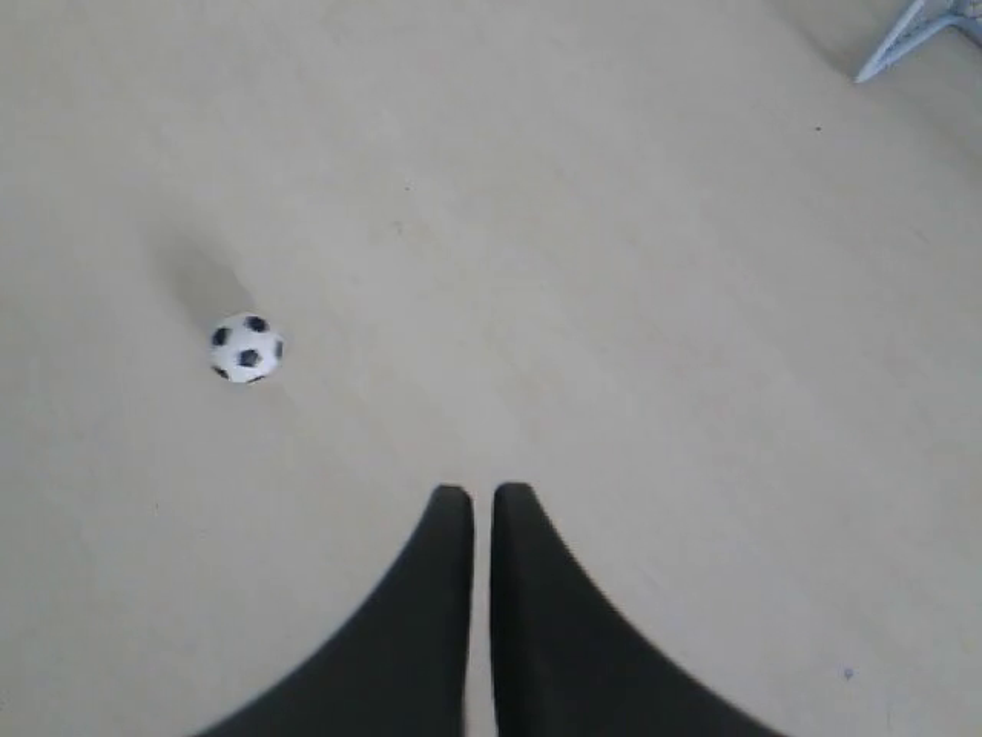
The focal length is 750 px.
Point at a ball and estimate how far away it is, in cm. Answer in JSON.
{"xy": [247, 346], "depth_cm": 39.9}
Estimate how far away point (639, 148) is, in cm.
44.7
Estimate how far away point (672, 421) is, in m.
0.390
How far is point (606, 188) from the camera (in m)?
0.437
